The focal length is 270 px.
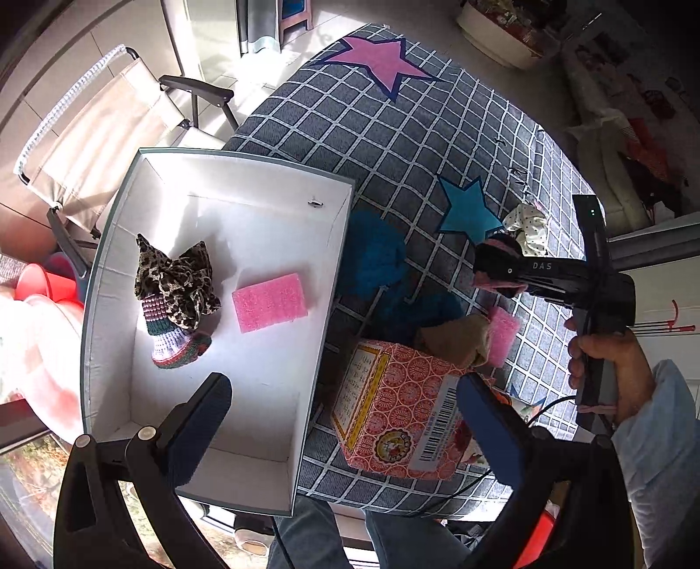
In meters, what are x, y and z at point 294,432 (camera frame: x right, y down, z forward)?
(-0.050, 0.137, 0.249)

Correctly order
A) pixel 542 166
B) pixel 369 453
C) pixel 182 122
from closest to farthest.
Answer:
pixel 369 453 < pixel 542 166 < pixel 182 122

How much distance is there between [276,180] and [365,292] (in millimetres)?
133

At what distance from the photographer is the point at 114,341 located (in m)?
0.19

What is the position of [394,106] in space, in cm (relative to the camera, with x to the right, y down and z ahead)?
(7.7, -28.8, 32.3)

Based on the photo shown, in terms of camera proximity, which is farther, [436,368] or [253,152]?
[253,152]

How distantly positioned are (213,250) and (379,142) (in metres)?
0.25

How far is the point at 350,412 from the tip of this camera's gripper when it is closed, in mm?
54

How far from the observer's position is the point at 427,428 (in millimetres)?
139

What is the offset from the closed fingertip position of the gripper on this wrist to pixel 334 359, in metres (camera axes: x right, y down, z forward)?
(-0.010, 0.030, 0.151)

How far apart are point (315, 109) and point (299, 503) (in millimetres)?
658

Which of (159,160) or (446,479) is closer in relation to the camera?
(446,479)

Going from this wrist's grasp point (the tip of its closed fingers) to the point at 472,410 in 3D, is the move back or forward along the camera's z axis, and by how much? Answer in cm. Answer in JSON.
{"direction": "back", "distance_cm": 4.2}

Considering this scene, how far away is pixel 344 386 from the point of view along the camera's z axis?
20.4cm

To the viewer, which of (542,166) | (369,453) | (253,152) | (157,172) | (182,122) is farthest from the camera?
(182,122)

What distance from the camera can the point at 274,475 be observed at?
0.736 ft

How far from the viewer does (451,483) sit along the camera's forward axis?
11.16 inches

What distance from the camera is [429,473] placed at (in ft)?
0.45

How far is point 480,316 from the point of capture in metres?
0.25

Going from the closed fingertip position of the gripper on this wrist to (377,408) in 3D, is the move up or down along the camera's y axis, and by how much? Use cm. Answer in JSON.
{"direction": "down", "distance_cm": 2.5}

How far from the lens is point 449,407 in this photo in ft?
0.47

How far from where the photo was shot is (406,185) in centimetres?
31.0

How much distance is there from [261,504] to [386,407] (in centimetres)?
14.9

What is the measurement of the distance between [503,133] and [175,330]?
59.6 cm

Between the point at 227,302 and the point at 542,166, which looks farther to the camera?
the point at 542,166

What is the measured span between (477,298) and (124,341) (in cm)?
42.3

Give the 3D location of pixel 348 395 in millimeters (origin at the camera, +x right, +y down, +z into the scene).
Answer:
(4, 69, 184)
